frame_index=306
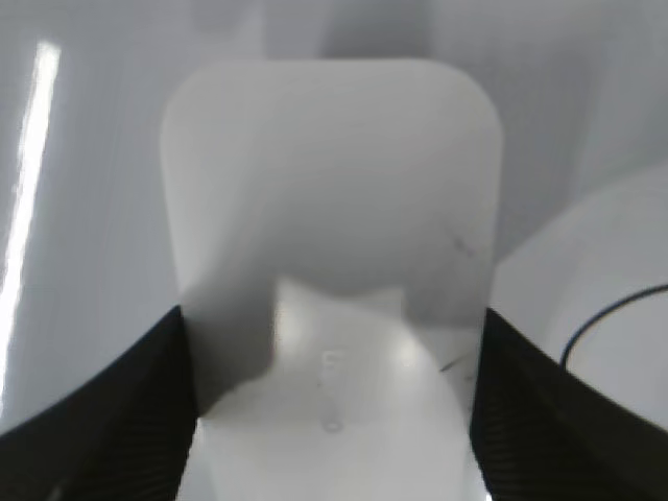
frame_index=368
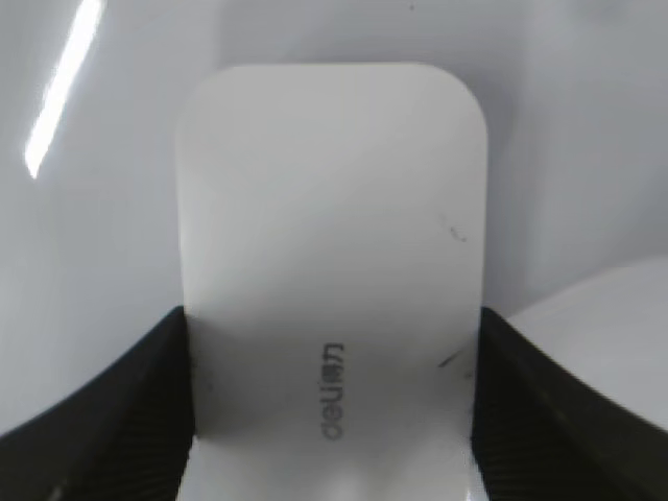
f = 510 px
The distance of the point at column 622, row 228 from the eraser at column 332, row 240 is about 7.2 cm.
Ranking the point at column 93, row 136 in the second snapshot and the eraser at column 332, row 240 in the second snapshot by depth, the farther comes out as the point at column 93, row 136 in the second snapshot.
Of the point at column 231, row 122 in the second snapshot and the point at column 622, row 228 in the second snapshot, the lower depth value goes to the point at column 231, row 122 in the second snapshot.
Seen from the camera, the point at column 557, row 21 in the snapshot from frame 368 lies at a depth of 11.0 cm.
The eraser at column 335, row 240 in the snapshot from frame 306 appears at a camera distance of 9.7 cm.
